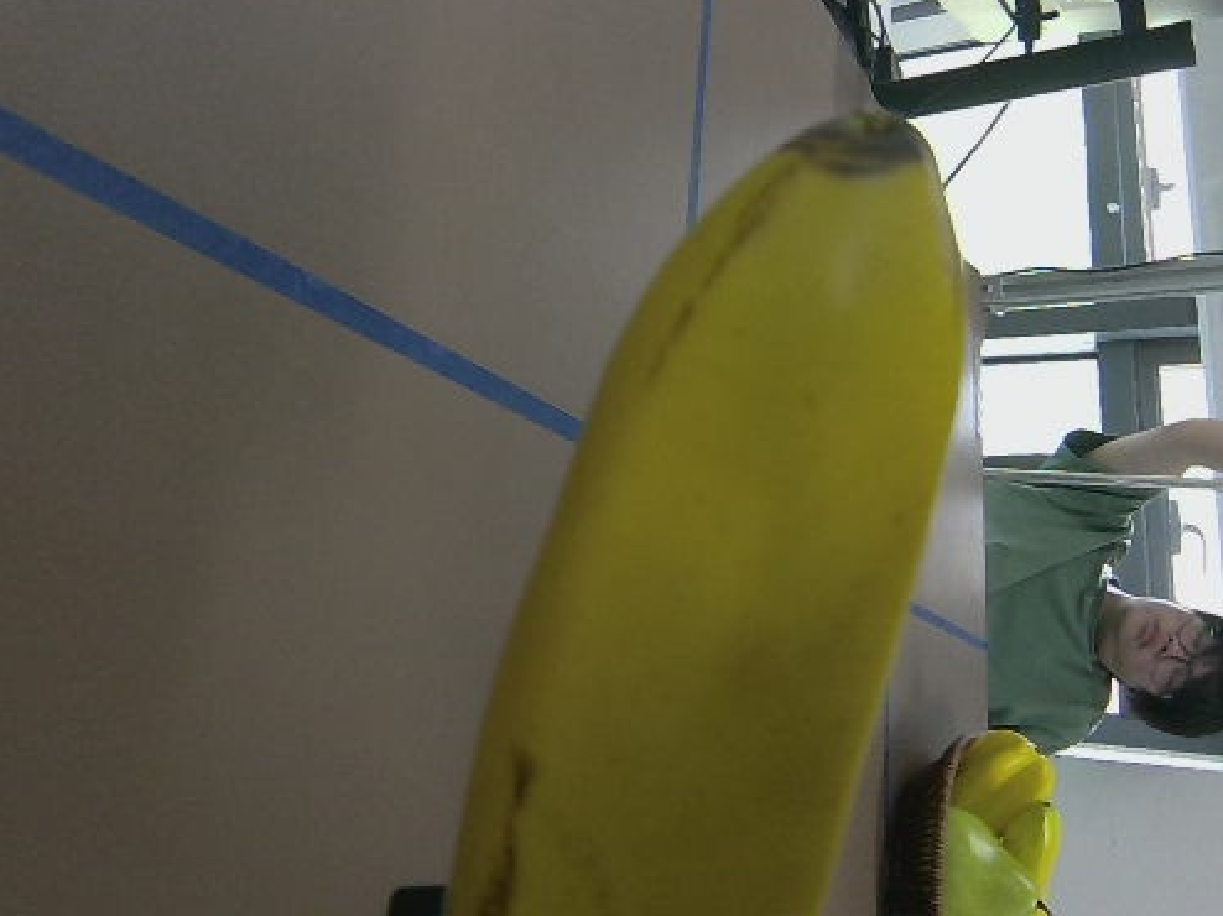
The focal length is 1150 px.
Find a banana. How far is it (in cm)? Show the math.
Location: (687, 706)
Opposite edges: (566, 486), (908, 584)
Size in pixels = √((908 - 566)² + (584 - 486)²) = 356 px
Physical size ≈ 3.5 cm
Depth = focal length × physical size / size in pixels = 1150 × 3.5 / 356 = 11.3 cm
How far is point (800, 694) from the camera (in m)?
0.111
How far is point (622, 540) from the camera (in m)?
0.112
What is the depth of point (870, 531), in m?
0.111
